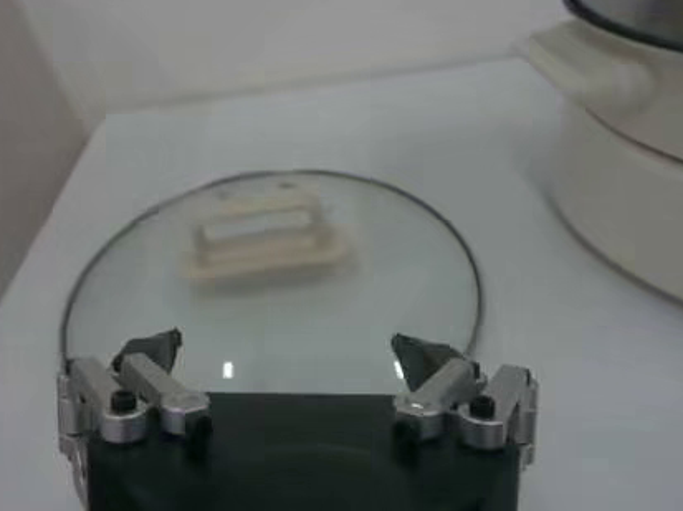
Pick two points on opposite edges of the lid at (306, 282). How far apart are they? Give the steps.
Real size ~ 28.3 cm
Edge pixels: (78, 282), (478, 282)
Size in the image = 478 - 78 = 400 px
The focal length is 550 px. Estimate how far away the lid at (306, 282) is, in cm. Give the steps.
Depth = focal length * real size / size in the image = 550 * 28.3 / 400 = 38.9 cm
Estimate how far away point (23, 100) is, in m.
0.670
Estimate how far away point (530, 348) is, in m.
0.307
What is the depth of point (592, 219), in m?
0.344
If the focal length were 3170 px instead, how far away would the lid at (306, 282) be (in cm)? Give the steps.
Depth = focal length * real size / size in the image = 3170 * 28.3 / 400 = 224.3 cm
